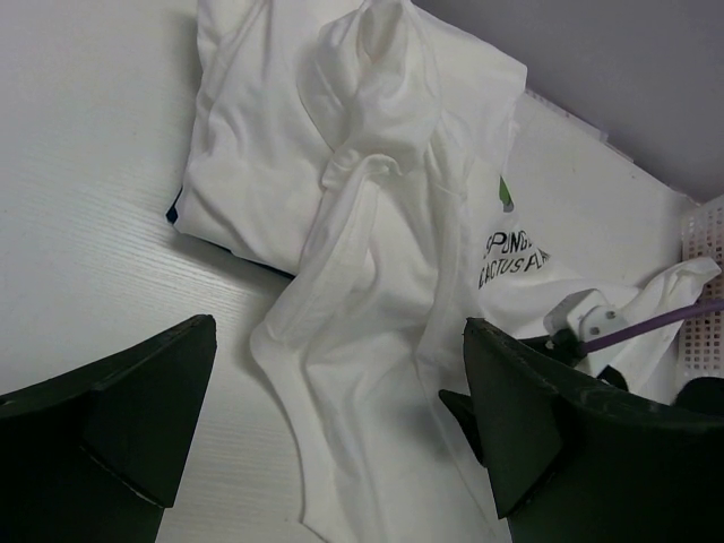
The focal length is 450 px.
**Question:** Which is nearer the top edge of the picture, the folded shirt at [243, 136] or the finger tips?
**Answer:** The folded shirt at [243, 136]

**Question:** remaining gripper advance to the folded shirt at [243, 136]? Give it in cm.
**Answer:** About 18.9cm

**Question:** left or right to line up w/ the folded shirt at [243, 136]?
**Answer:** Left

